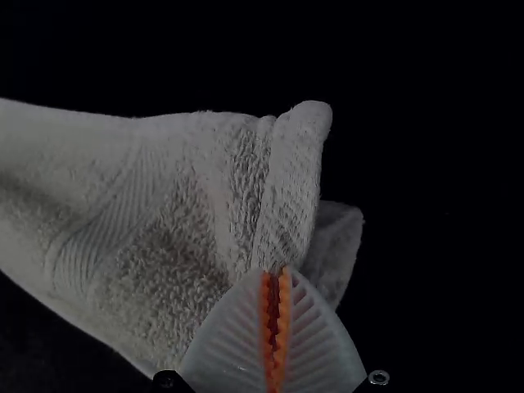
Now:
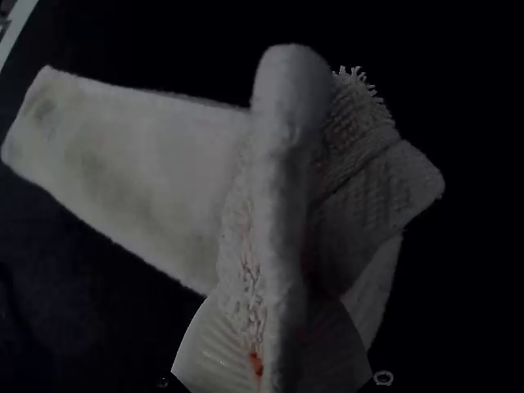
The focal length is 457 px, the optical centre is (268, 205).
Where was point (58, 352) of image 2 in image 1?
out of view
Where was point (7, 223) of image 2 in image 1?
out of view
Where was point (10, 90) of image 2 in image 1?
out of view
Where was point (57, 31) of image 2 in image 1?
out of view
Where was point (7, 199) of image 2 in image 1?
out of view
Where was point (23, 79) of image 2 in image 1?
out of view
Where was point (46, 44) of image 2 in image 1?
out of view
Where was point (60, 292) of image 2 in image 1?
out of view
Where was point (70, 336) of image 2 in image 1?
out of view
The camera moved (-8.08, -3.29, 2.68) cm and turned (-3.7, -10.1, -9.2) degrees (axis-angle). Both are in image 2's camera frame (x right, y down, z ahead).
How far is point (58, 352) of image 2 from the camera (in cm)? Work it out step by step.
Same point in image 1: out of view, so can't triangulate
Estimated depth ≈ 29.9 cm
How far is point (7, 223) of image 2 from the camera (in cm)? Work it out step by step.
Same point in image 1: out of view, so can't triangulate
Estimated depth ≈ 37.9 cm
